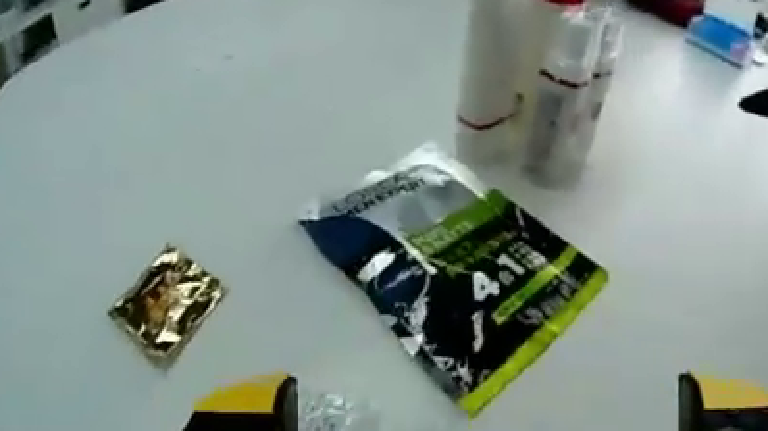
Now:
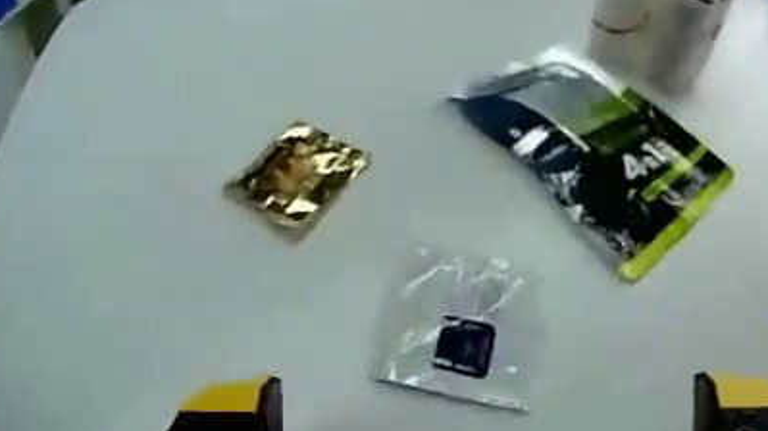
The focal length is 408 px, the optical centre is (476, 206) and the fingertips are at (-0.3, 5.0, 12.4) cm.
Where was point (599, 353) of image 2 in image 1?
out of view
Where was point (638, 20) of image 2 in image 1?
[507, 108]
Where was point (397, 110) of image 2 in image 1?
[253, 234]
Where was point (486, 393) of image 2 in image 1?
out of view
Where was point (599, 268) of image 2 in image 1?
[438, 401]
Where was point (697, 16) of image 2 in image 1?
[566, 101]
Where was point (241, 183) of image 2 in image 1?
[120, 310]
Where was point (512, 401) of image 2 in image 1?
out of view
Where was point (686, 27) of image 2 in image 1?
[554, 115]
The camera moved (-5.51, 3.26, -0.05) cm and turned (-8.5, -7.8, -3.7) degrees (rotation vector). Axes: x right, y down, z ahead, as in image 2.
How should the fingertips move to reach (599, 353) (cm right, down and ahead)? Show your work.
Match in image 1: out of view, so can't triangulate
Estimated depth ≈ 15.4 cm
Right of the camera ≈ 5.0 cm
Down from the camera ≈ 6.0 cm
Offset = (right, down, depth) - fingertips = (5.0, 6.0, 15.4) - (-0.3, 5.0, 12.4) = (5.3, 1.0, 3.0) cm
Between the fingers? no
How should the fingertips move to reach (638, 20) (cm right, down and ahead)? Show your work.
Match in image 1: (507, 108)
Lens distortion: too large to triangulate
Estimated depth ≈ 25.2 cm
Right of the camera ≈ 11.5 cm
Down from the camera ≈ -13.3 cm
Offset = (right, down, depth) - fingertips = (11.5, -13.3, 25.2) - (-0.3, 5.0, 12.4) = (11.8, -18.3, 12.8) cm
Between the fingers? no
